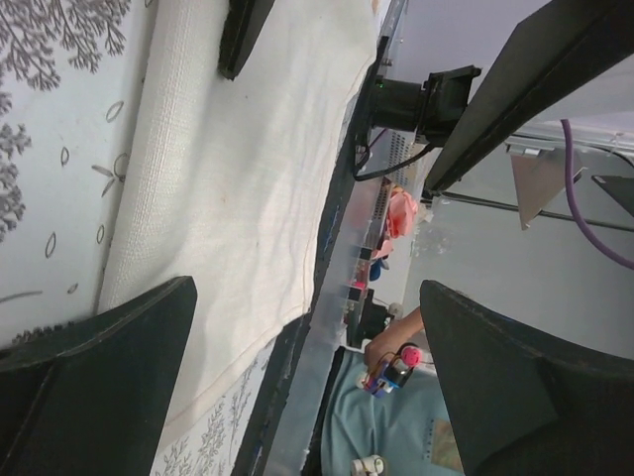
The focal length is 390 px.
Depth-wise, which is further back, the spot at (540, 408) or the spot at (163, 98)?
the spot at (163, 98)
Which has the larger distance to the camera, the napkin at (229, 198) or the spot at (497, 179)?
the spot at (497, 179)
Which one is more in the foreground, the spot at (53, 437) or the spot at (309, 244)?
the spot at (53, 437)
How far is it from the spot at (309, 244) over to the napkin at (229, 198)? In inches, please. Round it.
6 inches
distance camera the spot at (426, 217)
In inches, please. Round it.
119 inches
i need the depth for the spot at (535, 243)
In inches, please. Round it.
112 inches
